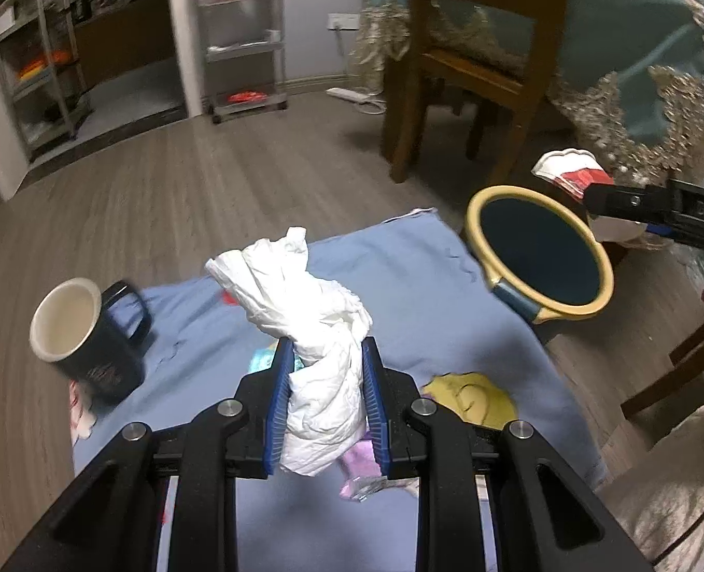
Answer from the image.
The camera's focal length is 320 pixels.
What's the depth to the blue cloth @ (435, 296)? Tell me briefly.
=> Maybe 36.5 cm.
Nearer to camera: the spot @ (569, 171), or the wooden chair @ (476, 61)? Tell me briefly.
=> The spot @ (569, 171), it seems.
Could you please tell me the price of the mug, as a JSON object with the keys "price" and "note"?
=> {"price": null, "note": "The price can't be told from the photo."}
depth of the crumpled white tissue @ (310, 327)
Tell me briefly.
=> Looks like 11.9 cm.
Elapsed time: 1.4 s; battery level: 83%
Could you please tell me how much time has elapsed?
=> The elapsed time is 1.4 s.
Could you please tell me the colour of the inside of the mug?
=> Cream or off-white
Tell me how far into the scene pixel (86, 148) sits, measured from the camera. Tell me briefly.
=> Looks like 107.2 cm.
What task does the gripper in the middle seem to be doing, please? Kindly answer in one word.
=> Grasping
